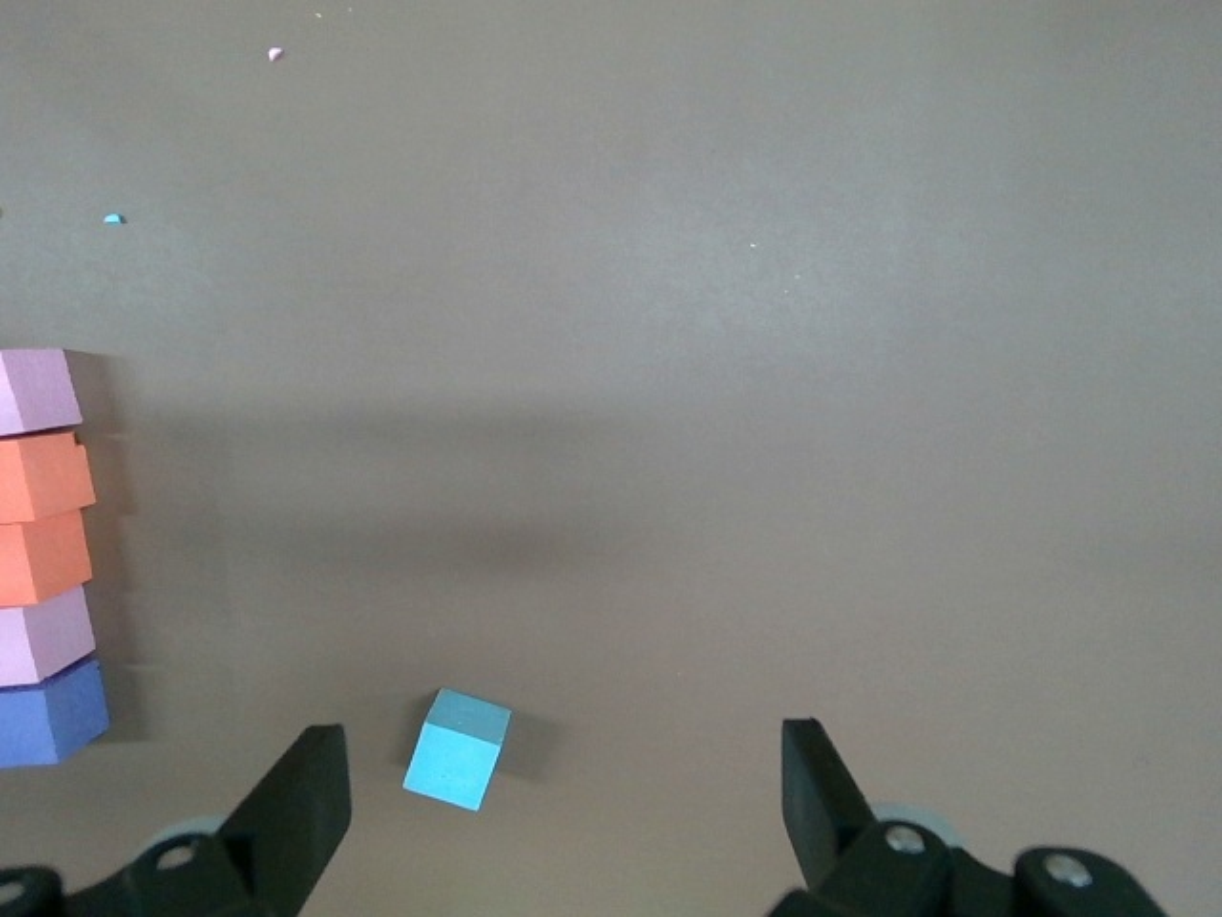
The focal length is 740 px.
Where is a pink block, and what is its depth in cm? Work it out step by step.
Pixel: (35, 383)
Opposite edges: (41, 350), (41, 428)
Apparent size = 428 − 350 = 78 px
Physical size ≈ 6.0 cm
Depth = focal length × physical size ÷ apparent size = 740 × 6.0 ÷ 78 = 56.9 cm
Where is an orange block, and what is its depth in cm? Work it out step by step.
Pixel: (44, 554)
Opposite edges: (34, 522), (49, 597)
Apparent size = √((49 − 34)² + (597 − 522)²) = 76 px
Physical size ≈ 5.7 cm
Depth = focal length × physical size ÷ apparent size = 740 × 5.7 ÷ 76 = 55.5 cm
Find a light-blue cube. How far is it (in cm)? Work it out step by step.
Pixel: (464, 730)
Opposite edges: (421, 736), (495, 762)
Apparent size = √((495 − 421)² + (762 − 736)²) = 78 px
Physical size ≈ 5.9 cm
Depth = focal length × physical size ÷ apparent size = 740 × 5.9 ÷ 78 = 56.0 cm
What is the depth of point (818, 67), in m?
0.534
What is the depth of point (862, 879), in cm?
9.7
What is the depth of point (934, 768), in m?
0.621
